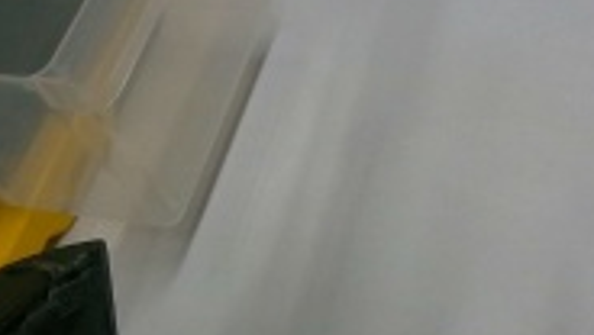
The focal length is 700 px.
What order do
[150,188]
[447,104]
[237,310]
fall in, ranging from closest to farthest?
[150,188], [237,310], [447,104]

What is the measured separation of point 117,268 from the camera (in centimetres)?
27.9

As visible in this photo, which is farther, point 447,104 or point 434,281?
point 447,104

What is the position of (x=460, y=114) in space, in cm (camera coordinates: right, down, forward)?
(6.3, -2.1, 26.9)

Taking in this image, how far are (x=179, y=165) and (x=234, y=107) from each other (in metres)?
0.068

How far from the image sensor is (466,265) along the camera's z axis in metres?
0.233

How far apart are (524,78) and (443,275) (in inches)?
3.51

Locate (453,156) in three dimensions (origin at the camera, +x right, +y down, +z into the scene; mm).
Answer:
(59, -4, 260)

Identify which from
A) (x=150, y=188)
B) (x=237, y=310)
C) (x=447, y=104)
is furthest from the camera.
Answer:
(x=447, y=104)

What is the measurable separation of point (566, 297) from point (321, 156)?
0.110 meters

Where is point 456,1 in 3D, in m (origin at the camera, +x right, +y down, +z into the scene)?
(0.069, -0.071, 0.302)

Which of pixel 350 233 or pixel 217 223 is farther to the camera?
pixel 217 223

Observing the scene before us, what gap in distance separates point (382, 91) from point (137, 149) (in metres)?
0.110

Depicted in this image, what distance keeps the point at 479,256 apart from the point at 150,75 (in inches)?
4.75

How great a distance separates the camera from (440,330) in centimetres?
22.3

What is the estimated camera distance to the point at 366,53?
0.302 meters

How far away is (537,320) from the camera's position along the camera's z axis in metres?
0.215

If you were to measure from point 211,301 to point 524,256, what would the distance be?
113mm

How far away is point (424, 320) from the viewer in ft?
0.745

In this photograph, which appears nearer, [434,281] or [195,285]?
[434,281]

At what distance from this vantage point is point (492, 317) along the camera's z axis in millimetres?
220

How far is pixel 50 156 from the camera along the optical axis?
225 mm

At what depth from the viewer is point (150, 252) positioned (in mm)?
278
